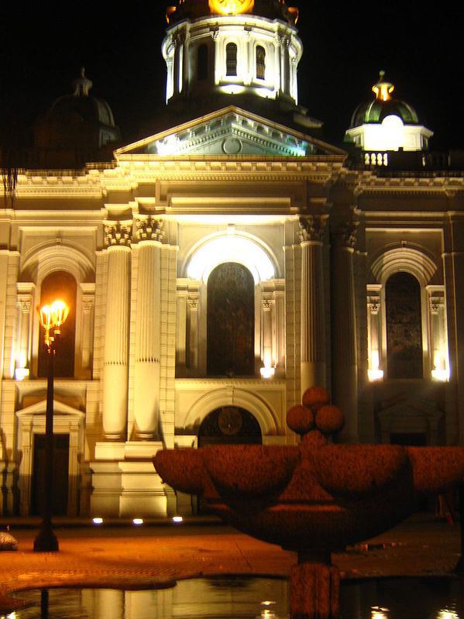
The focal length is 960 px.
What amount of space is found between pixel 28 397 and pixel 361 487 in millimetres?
27481

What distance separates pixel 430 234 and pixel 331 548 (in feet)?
91.5

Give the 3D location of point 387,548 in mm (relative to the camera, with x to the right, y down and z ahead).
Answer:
(3681, 5660, 22569)

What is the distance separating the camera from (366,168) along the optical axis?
119 feet

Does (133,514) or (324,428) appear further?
(133,514)

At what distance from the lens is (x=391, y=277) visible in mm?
37506

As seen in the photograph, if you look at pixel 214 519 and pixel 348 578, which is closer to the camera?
pixel 348 578

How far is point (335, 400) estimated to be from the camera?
34.2 metres

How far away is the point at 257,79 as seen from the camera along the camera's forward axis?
40.2 metres

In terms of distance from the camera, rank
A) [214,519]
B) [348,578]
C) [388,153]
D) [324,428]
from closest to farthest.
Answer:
[324,428] < [348,578] < [214,519] < [388,153]

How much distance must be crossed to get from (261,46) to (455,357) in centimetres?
1556

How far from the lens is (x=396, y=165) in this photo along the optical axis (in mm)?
38190

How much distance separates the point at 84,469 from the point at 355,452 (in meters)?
26.1

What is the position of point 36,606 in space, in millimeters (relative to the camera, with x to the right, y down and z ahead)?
(-2357, 3583, 11614)

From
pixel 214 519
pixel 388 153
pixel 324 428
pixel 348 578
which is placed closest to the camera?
pixel 324 428

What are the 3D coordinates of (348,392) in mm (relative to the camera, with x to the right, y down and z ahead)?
(4144, 2956, 34113)

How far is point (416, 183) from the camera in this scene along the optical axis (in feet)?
121

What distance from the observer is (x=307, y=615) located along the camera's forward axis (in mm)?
10327

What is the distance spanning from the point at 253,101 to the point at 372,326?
10.5 m

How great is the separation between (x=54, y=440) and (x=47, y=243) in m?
7.50

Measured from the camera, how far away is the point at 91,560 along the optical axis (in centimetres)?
1967

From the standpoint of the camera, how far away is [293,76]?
4191cm

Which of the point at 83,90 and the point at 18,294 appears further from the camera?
the point at 83,90
